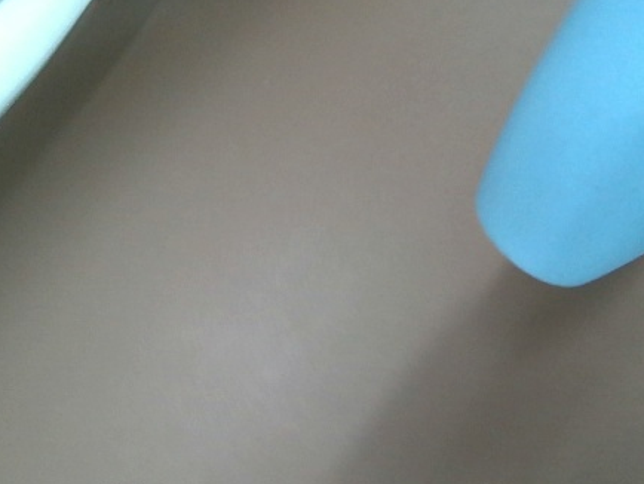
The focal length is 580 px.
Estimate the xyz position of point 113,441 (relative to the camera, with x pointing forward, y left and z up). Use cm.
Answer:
(44.7, 16.3, -15.7)

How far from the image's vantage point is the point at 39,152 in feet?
1.602

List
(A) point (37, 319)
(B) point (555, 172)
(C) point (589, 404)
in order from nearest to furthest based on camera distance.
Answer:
(B) point (555, 172)
(C) point (589, 404)
(A) point (37, 319)

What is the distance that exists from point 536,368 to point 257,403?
0.719ft

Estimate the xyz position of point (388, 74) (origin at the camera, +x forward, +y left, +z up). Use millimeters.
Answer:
(478, -54, 136)

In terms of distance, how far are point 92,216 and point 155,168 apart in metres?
0.063

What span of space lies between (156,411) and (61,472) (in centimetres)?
8.8

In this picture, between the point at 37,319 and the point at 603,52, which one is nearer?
the point at 603,52

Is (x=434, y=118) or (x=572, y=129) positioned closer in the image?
(x=572, y=129)

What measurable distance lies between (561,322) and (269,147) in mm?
271

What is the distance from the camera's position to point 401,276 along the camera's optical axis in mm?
452

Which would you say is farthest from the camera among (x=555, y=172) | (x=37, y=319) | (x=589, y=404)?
(x=37, y=319)

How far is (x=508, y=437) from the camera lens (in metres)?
0.426

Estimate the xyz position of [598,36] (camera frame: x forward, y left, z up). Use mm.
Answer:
(183, -88, 65)

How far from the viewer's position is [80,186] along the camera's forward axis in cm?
48.2

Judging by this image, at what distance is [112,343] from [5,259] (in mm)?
113

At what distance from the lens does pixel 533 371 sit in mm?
433

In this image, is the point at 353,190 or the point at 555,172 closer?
the point at 555,172

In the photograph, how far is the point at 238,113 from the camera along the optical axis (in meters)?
0.482

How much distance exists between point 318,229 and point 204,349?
131 mm

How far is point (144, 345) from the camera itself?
457 mm

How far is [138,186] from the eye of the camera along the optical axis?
0.478 meters

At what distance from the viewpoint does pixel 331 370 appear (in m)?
0.444
